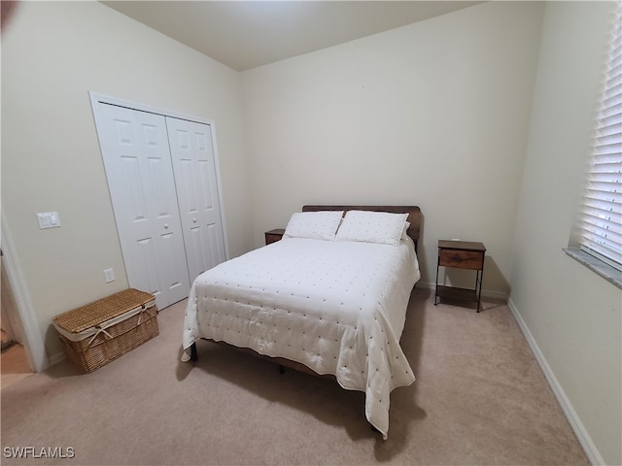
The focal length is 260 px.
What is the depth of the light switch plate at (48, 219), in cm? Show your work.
Edges: (37, 220), (60, 220)
Actual size ≈ 16.1 cm
Apparent size = 60 - 37 = 23 px
Distance = focal length · actual size / apparent size = 260 · 16.1 / 23 = 182.0 cm
